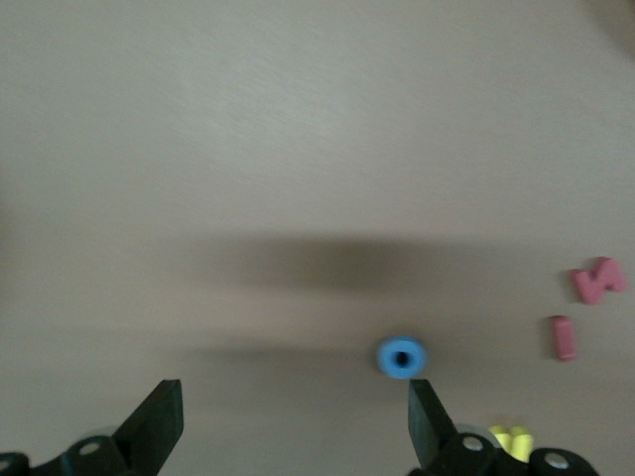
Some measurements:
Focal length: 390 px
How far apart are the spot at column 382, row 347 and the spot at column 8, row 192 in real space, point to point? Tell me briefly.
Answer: Roughly 23.3 centimetres in a straight line.
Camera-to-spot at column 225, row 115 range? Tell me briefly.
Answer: Estimated at 20.9 centimetres.
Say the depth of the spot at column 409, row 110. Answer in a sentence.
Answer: The camera is 21.0 centimetres from the spot at column 409, row 110.
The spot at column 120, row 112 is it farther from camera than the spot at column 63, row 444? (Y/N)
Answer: N
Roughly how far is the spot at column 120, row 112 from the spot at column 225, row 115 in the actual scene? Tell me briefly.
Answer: Roughly 5.8 centimetres.
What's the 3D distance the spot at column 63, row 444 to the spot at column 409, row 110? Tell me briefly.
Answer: About 29.4 centimetres, straight-line.
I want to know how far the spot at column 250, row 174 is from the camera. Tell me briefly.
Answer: Looks like 21.5 centimetres.
